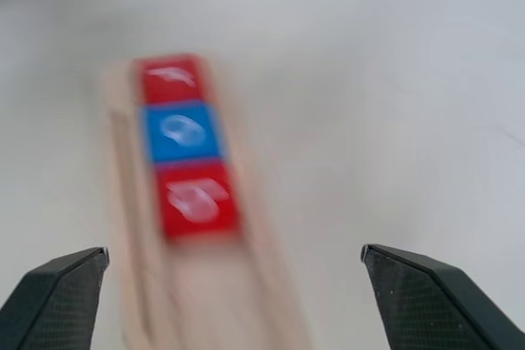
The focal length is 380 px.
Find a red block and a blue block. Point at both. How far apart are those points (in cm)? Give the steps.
Red block: pixel (196, 194), depth ~ 14.8 cm
Blue block: pixel (181, 128), depth ~ 15.9 cm
Offset in the image plane ~ 3.0 cm
Depth offset = 15.9 - 14.8 = 1.1 cm
Distance = sqrt(offset in the image plane**2 + depth offset**2) = sqrt(3.0**2 + 1.1**2) = 3.2 cm
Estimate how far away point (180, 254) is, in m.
0.14
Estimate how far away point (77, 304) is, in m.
0.08
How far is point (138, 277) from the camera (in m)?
0.14
